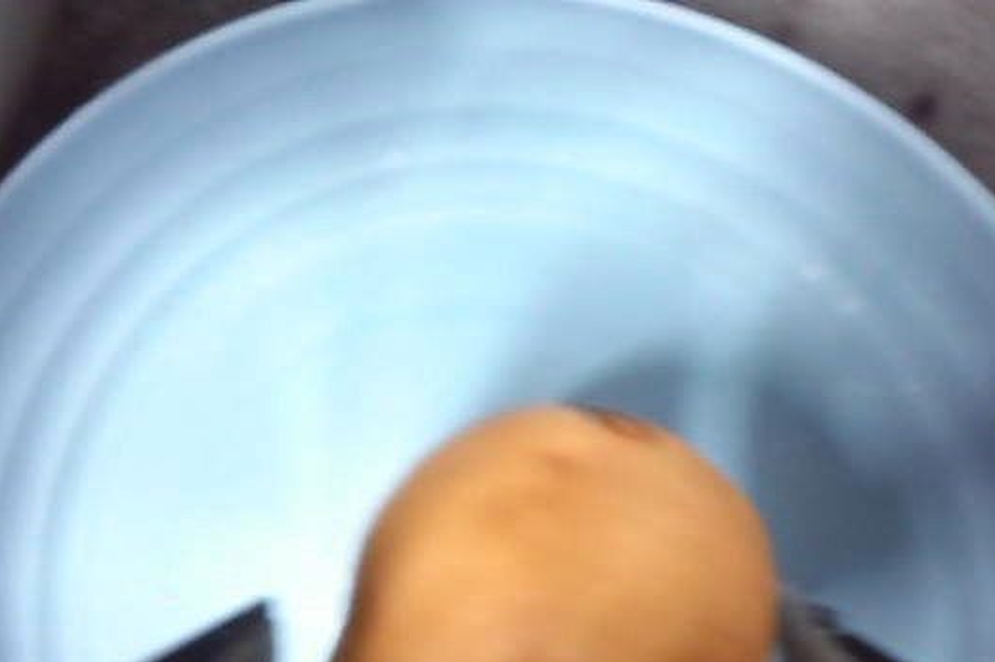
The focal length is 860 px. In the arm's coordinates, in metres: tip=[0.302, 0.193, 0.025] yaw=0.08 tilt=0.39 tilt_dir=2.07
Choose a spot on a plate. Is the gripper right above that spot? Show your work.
Plate: at (348, 229)
Where the gripper would land: (530, 621)
Gap right in the picture: about -0.031 m
Gap up in the picture: about 0.062 m
Picture right, in the arm's axes = (cos(yaw), sin(yaw)) = (cos(0.08), sin(0.08)) = (0.997, 0.080)
Picture up, in the arm's axes = (-sin(yaw), cos(yaw)) = (-0.080, 0.997)
Move = gap right * picture right + gap up * picture up = -0.031 * (0.997, 0.080) + 0.062 * (-0.080, 0.997) = (-0.036, 0.059) m
Target = tip + move = (0.302, 0.193) + (-0.036, 0.059) = (0.266, 0.252) m
Distance to move = sqrt((-0.036)^2 + 0.059^2) = 0.069 m
Lined up (within 0.02 m)? 0.069 >= 0.02, so no
